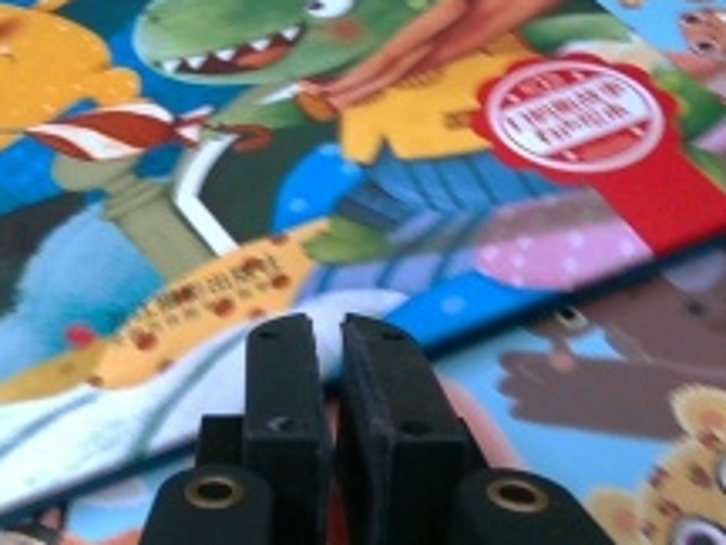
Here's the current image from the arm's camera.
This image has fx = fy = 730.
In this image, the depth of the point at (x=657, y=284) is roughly 0.121 m.
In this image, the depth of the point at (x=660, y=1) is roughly 0.182 m.
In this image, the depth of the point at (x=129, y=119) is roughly 0.153 m.
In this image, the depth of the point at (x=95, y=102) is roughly 0.157 m.
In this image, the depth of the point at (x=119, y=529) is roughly 0.090 m.
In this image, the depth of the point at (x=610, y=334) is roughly 0.127 m.
